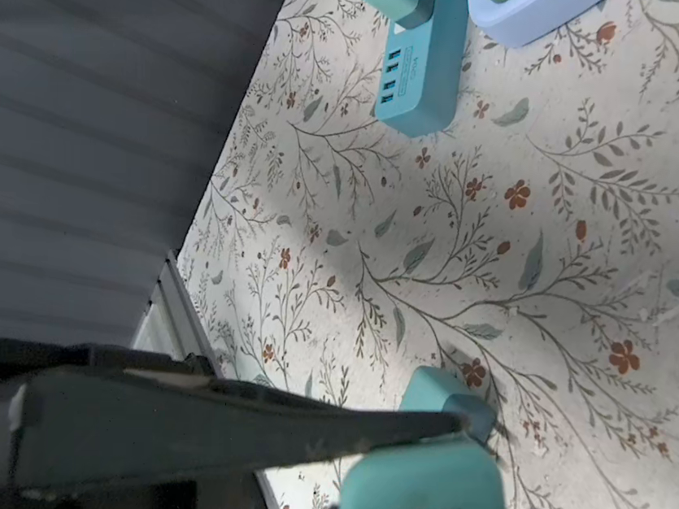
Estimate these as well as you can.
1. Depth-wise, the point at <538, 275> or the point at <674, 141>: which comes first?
point at <674, 141>
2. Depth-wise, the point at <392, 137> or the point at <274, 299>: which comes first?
point at <392, 137>
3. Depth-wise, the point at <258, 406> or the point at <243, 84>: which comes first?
point at <258, 406>
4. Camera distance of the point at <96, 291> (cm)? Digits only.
75.3
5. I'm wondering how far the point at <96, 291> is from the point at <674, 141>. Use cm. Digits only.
69.7
